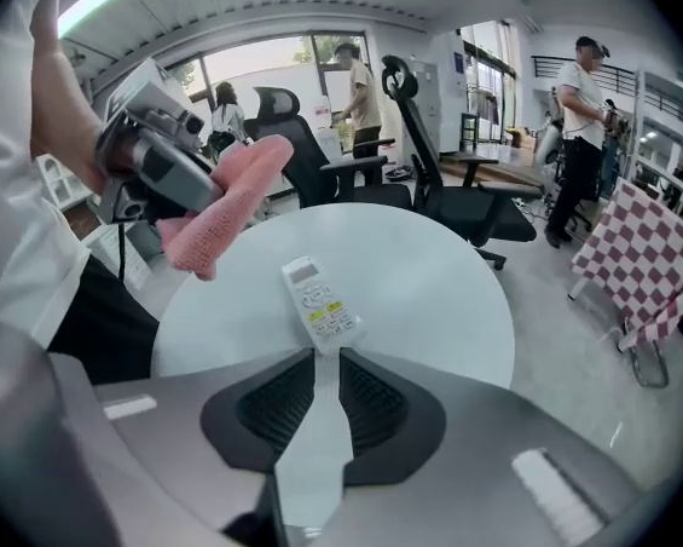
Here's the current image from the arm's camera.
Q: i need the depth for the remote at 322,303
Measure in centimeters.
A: roughly 19.3 cm
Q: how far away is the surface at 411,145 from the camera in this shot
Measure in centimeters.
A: roughly 255.7 cm
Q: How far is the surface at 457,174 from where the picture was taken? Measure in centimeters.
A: roughly 252.6 cm
